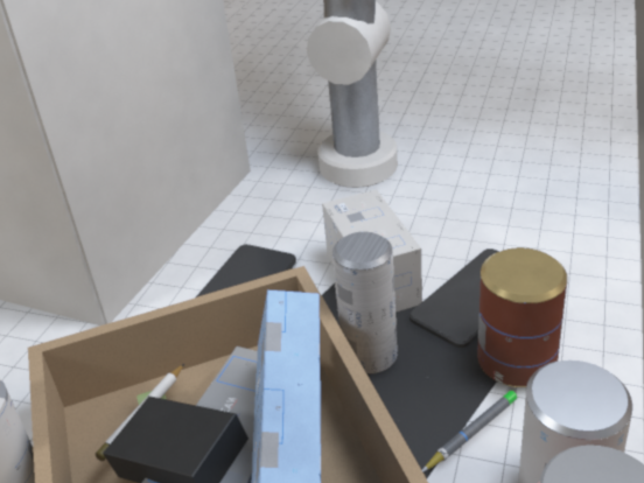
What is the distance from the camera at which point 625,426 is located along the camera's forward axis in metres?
0.533

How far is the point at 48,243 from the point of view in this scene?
778mm

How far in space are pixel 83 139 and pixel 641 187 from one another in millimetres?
2131

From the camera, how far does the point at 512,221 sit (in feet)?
2.991

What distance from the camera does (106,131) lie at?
0.763 metres

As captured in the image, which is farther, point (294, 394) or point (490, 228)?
point (490, 228)

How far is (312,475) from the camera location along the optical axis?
50.2 cm

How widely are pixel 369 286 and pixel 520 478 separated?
19.5 centimetres

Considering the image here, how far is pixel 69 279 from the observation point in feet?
2.625

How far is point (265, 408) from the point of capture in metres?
0.525

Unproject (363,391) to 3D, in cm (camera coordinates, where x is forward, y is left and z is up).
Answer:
(61.8, -3.3, -11.9)

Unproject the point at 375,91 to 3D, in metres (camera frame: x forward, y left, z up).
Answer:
(0.956, -0.067, 0.189)

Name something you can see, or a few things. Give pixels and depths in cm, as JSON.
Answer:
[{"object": "pen", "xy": [471, 429], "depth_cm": 65.9}, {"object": "can", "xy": [366, 298], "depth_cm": 67.2}]

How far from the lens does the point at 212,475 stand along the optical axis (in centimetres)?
56.2

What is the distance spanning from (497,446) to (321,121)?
631mm

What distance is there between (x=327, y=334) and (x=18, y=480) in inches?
10.66
